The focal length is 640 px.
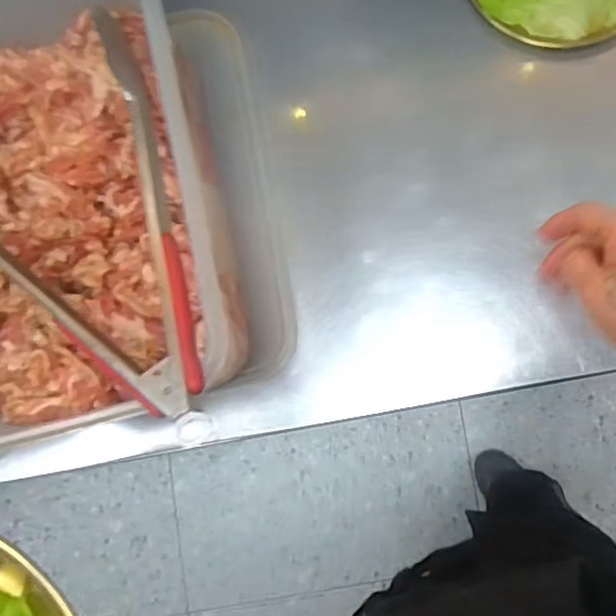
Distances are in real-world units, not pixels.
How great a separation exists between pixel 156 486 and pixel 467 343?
1.055 metres

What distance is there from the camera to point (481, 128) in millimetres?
488

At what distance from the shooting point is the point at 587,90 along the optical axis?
0.477m

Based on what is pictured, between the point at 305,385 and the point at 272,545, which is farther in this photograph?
the point at 272,545

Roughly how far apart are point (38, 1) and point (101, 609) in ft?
3.870

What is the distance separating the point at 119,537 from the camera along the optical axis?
4.574 feet

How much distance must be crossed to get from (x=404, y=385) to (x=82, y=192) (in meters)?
0.272

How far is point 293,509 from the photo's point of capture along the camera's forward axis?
1307 mm

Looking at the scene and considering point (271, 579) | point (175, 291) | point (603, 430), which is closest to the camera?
point (175, 291)

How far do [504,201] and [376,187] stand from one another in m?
0.102

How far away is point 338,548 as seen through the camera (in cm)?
127.5

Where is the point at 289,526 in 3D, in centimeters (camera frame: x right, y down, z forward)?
(-2.5, 43.8, 130.9)

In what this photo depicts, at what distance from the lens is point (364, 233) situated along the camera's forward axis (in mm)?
512

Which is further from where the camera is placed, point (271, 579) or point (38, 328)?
point (271, 579)

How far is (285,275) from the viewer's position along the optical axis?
0.525 metres

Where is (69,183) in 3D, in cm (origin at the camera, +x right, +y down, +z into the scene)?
(-15.9, -8.6, 50.3)

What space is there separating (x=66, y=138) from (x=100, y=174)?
0.099ft

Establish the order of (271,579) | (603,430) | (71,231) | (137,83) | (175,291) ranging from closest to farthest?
(175,291) < (137,83) < (71,231) < (603,430) < (271,579)

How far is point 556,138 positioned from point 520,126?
0.100 feet

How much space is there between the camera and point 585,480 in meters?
1.164

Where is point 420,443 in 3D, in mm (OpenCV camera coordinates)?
(231, 272, 1257)

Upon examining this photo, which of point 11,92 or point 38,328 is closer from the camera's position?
point 38,328

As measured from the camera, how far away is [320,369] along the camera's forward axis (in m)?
0.507
